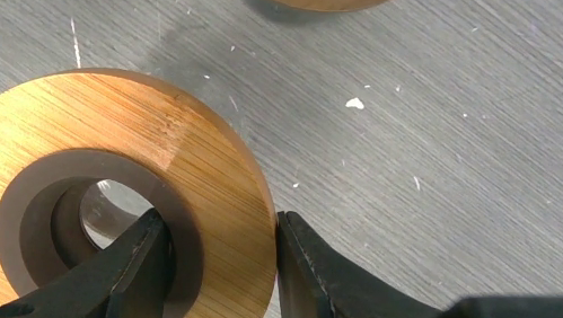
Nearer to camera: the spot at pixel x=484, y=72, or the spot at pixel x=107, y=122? The spot at pixel x=107, y=122 is closer to the camera.
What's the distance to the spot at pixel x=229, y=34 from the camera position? Depth: 29.8 cm.
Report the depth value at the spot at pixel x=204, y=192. 12.6 cm from the camera.
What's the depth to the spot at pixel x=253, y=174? That's 12.6 cm.
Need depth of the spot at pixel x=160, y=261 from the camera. Somewhere near 11.9 cm.
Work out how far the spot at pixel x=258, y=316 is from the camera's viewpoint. 13.7 cm, roughly.
